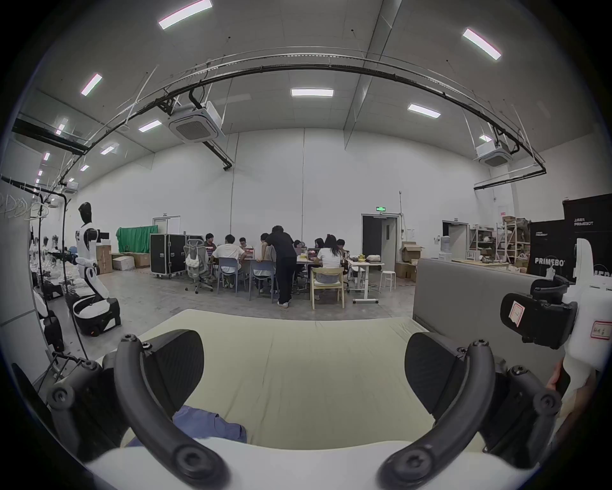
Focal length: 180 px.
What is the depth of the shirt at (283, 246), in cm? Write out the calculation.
Actual span ≈ 52.5 cm
Endpoints: (273, 232), (290, 257)
Span in pixels = sqrt((290 - 273)^2 + (257 - 232)^2) = 30 px
Depth = focal length * actual span / span in pixels = 180 * 52.5 / 30 = 315.0 cm
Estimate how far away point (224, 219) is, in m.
6.037
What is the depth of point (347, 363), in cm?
78.9
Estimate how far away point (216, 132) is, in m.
2.894
